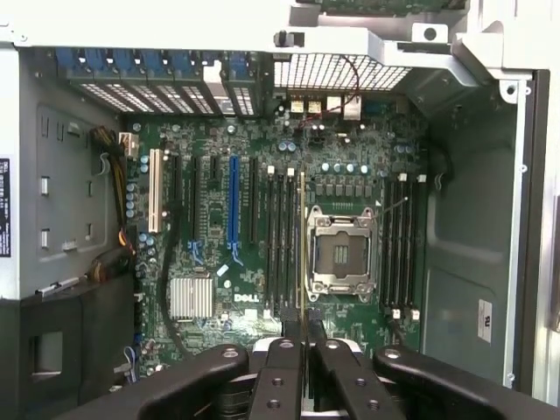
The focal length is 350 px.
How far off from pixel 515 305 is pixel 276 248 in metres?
0.216

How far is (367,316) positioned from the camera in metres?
0.374

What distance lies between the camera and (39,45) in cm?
21.4

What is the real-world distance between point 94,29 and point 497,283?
327 millimetres

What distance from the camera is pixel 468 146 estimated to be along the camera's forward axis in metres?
0.297

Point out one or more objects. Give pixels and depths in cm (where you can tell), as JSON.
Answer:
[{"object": "ram", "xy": [304, 254]}, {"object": "CPU socket", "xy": [340, 254], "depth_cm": 36.9}]

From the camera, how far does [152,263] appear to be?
370mm

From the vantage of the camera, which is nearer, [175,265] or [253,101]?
[253,101]

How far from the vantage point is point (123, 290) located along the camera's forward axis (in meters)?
0.324

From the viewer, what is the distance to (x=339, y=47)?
21.6 centimetres

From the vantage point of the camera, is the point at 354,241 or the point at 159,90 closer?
the point at 159,90

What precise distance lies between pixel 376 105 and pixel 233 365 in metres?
0.325

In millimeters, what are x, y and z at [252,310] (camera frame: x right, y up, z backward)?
(-29, -104, -372)

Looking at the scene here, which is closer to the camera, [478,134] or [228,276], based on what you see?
[478,134]

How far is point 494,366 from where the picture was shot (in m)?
0.252

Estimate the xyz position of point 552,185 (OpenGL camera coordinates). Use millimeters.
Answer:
(177, 18, -220)

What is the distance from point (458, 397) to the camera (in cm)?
8.3

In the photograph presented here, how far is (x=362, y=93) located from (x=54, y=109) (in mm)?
264
